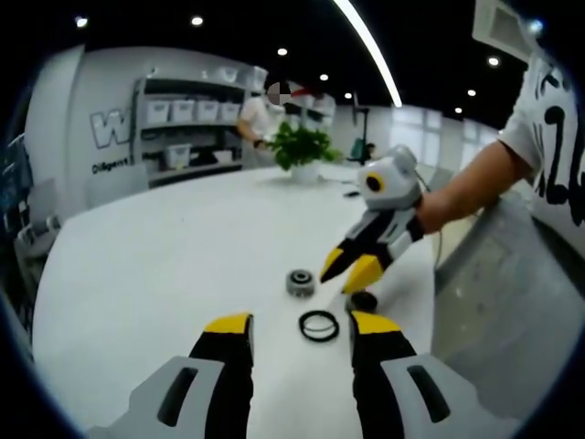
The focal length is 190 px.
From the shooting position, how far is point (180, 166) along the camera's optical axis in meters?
2.044

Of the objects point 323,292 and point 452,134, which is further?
point 452,134

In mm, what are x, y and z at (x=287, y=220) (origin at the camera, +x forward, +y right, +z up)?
(510, -28, 11)

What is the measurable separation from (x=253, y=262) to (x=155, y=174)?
2178 millimetres

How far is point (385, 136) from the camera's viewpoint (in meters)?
4.435

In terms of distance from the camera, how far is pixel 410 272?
312 mm

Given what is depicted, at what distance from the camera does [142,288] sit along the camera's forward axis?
0.223 metres

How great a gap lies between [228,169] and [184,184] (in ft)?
6.710

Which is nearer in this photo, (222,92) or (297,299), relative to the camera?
(297,299)

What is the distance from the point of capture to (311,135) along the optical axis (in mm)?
851

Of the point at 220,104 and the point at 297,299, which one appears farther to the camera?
the point at 220,104

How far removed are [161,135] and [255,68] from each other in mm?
1643

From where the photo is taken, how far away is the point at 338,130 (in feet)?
15.710

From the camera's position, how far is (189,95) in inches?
77.20

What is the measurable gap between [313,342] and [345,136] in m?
5.340

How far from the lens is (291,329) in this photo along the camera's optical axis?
20.4 centimetres

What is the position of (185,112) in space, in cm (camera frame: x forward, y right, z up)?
(168.6, -130.1, 129.2)

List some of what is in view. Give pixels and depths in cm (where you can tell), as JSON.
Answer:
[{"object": "potted plant", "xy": [297, 147], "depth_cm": 85.9}, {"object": "rings", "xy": [319, 326]}]
